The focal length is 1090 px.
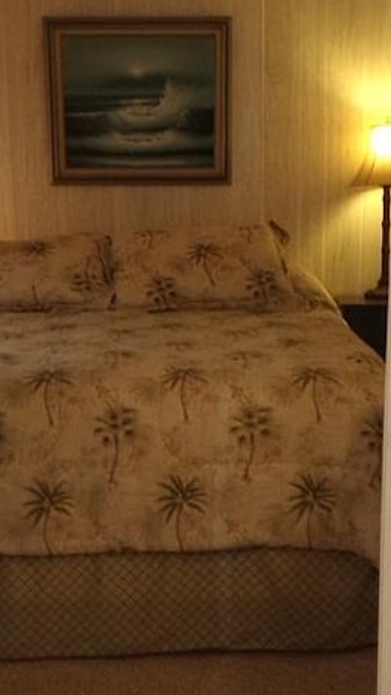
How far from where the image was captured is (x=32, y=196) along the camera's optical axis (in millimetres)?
4815

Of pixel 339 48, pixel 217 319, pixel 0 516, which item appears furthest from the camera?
pixel 339 48

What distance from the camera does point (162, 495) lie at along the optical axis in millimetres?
2747

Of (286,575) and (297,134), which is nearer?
(286,575)

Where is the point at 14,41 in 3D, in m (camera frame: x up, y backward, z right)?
(1.30, -4.73, -0.77)

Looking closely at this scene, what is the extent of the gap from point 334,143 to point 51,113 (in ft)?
4.04

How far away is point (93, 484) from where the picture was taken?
2.74 meters

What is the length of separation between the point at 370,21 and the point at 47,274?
180 centimetres

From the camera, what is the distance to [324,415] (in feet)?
9.14

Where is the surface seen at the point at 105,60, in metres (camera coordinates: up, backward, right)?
(1.22, -4.73, -0.38)

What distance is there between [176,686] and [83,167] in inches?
106

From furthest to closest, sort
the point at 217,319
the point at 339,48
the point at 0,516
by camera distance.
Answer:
the point at 339,48 → the point at 217,319 → the point at 0,516

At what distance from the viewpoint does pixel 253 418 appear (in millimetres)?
2782

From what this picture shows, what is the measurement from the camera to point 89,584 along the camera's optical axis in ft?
9.05

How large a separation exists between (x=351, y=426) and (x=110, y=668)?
0.88 m

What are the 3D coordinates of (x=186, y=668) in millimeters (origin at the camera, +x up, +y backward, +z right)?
(-832, -2770, -23)

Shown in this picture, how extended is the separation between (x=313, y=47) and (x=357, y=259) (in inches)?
36.6

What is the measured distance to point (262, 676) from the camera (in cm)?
272

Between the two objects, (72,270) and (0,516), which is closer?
(0,516)

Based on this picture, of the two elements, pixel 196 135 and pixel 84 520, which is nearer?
pixel 84 520

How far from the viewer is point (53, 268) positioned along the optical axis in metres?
4.25

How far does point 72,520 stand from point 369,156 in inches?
104

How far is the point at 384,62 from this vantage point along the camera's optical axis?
4.79m
